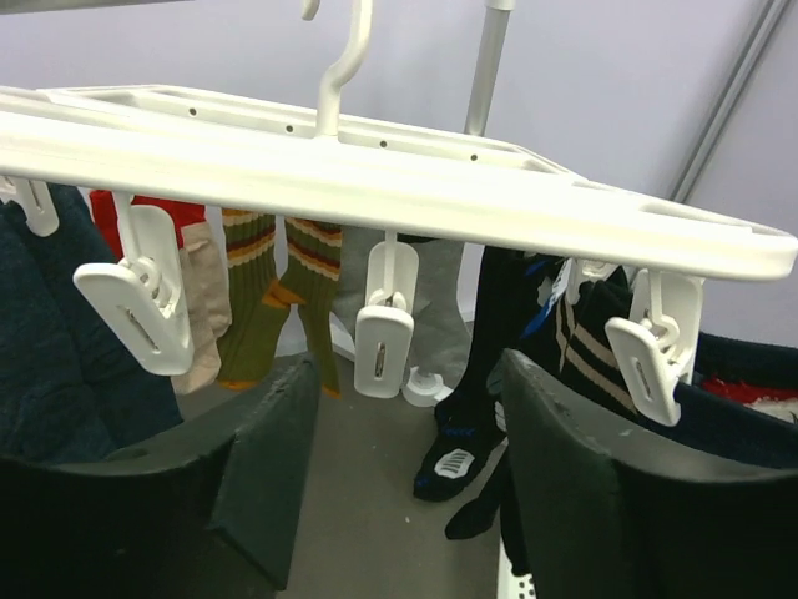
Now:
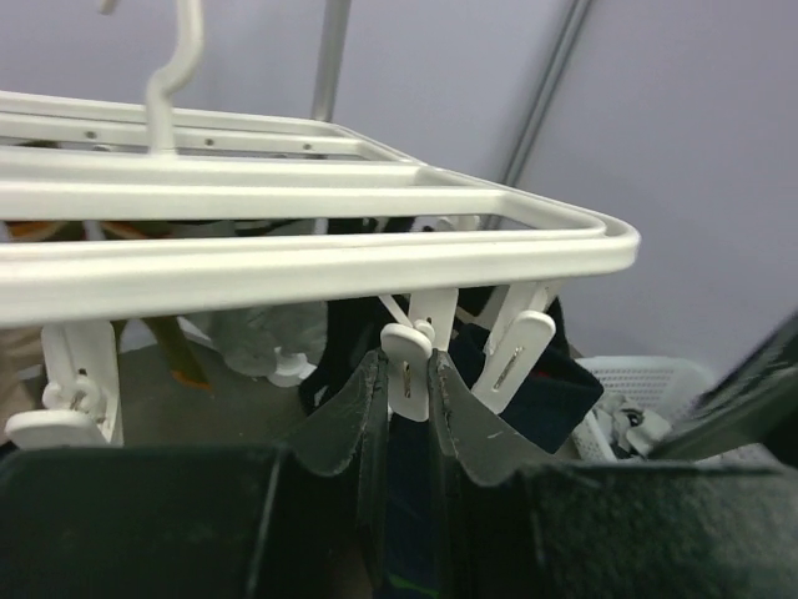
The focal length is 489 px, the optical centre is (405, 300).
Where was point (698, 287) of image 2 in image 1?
out of view
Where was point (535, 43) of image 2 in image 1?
[710, 62]
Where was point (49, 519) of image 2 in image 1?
on the gripper
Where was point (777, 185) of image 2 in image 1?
out of view
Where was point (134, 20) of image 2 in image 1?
[317, 57]
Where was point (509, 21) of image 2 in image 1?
[680, 41]
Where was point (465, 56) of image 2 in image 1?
[628, 80]
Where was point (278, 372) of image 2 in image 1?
[414, 390]
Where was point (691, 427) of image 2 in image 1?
out of view
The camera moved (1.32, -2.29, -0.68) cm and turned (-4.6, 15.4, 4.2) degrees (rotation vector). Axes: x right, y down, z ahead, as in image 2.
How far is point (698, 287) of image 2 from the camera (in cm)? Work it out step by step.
In image 1: out of view, so can't triangulate
Depth ≈ 74.7 cm
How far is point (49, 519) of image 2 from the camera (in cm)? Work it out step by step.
In image 1: it moves with the camera, so can't triangulate
Depth ≈ 3.3 cm
